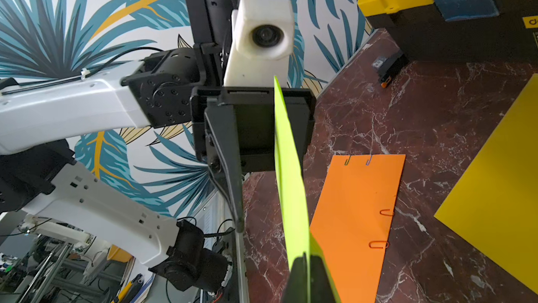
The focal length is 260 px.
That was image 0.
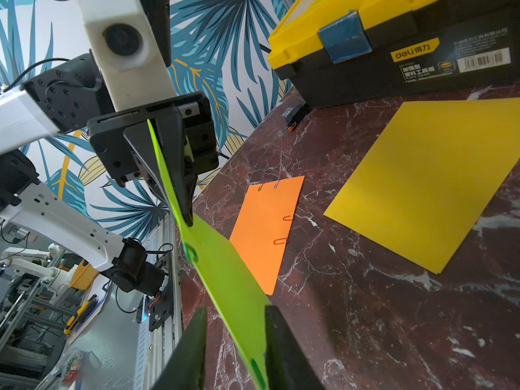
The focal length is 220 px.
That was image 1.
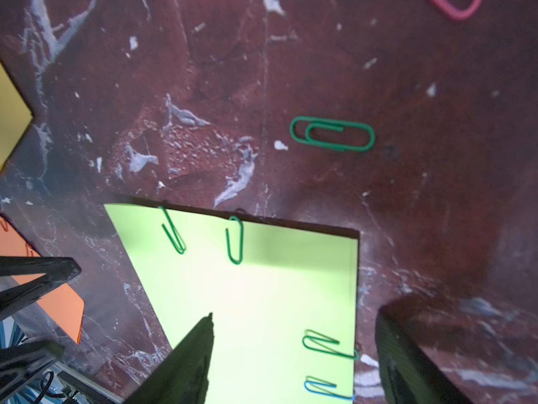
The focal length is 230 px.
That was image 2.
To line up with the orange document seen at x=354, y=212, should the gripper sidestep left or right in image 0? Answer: Right
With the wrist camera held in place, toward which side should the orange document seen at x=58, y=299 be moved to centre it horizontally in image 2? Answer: Right
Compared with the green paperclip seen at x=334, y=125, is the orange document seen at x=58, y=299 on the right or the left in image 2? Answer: Left
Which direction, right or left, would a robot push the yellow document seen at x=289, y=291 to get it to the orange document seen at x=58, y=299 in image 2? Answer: Left
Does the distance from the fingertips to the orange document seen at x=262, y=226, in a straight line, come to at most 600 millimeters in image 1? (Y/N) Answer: Y
